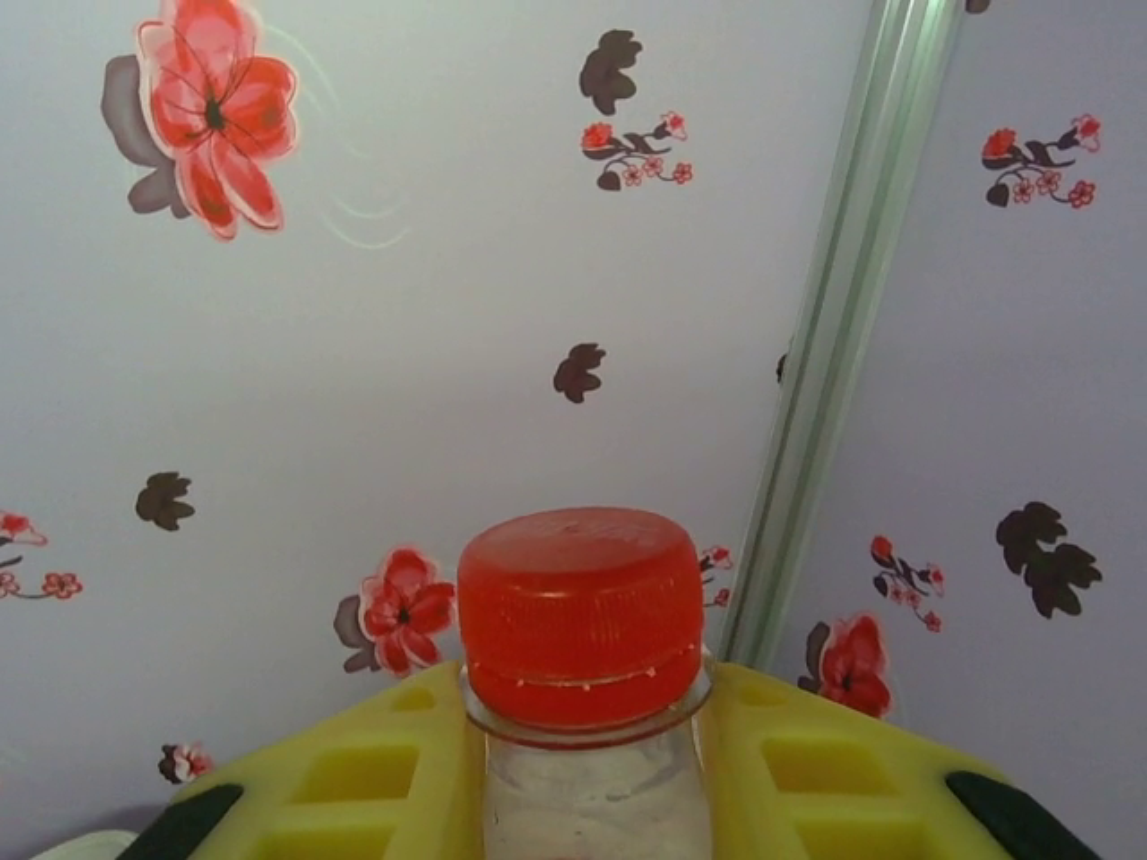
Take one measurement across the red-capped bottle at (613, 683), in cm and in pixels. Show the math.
True size ≈ 2.9 cm
Opposite edges: (464, 685), (709, 682)
Size in the image = √((709 − 464)² + (685 − 682)²) = 245 px
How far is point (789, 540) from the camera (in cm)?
53.0
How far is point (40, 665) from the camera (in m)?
0.453
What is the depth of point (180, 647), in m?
0.474
